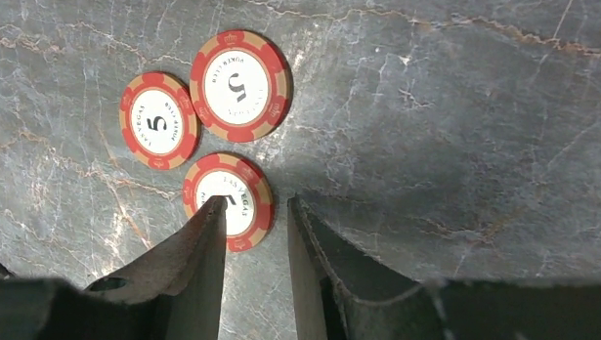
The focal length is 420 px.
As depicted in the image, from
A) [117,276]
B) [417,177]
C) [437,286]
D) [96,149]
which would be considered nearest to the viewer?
[437,286]

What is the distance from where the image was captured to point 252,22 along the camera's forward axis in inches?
5.64

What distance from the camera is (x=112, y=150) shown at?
0.18m

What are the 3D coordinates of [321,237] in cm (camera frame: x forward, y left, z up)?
(10.2, -0.5, -1.6)

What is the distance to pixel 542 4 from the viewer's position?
0.11 m

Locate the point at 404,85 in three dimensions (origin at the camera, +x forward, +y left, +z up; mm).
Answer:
(131, -31, 26)

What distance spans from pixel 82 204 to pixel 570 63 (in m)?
0.20

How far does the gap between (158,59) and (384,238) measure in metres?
0.11

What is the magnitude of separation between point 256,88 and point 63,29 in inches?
3.95

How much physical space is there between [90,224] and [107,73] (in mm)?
76

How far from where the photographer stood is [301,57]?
14.0 centimetres

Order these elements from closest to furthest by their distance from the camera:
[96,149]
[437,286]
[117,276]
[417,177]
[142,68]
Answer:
[437,286] < [117,276] < [417,177] < [142,68] < [96,149]

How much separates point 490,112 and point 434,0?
0.117 ft

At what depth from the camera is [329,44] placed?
0.14 meters

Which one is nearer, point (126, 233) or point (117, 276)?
point (117, 276)

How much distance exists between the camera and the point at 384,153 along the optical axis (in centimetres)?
13.8

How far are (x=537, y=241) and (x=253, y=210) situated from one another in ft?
0.30

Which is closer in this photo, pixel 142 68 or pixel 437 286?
pixel 437 286

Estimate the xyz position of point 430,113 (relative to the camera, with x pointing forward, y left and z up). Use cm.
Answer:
(13.0, -3.9, 1.7)

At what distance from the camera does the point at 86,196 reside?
196mm

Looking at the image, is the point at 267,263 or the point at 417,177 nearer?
the point at 417,177

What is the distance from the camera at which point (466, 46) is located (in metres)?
0.12

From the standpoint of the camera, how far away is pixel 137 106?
0.17 meters
